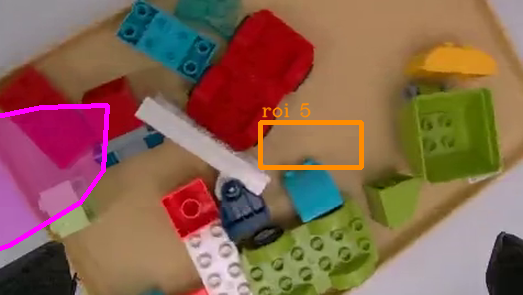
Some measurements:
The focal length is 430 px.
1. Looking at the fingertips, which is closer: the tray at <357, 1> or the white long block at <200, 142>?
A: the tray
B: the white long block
B
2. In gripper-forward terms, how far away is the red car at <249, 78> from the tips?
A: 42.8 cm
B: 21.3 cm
B
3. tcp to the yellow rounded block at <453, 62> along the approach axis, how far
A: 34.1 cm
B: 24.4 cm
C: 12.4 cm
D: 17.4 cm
B
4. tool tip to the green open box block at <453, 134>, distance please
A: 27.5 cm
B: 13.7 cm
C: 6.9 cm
A
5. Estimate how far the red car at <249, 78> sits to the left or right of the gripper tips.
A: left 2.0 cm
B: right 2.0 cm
A
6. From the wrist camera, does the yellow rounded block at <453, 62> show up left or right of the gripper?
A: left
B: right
B
